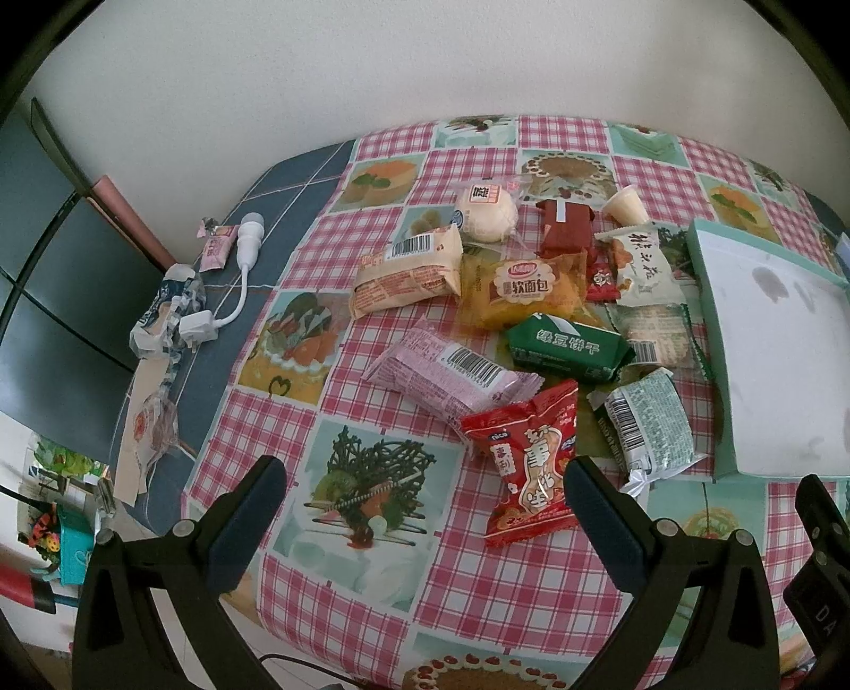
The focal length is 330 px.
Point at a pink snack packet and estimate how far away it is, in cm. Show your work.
Position in the image: (450, 379)
Endpoints: (432, 413), (470, 349)
Apparent size = sqrt((470 - 432)**2 + (413 - 349)**2) = 74 px
Physical size ~ 4.6 cm
Distance = focal length * physical size / apparent size = 330 * 4.6 / 74 = 20.5 cm
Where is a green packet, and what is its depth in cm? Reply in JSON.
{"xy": [588, 353], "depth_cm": 17.5}
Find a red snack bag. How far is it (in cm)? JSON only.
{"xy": [529, 439], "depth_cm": 16.4}
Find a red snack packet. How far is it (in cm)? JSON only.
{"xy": [568, 233], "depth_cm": 23.9}
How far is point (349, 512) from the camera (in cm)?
20.8
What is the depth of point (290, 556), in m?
0.198
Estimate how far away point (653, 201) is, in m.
0.258
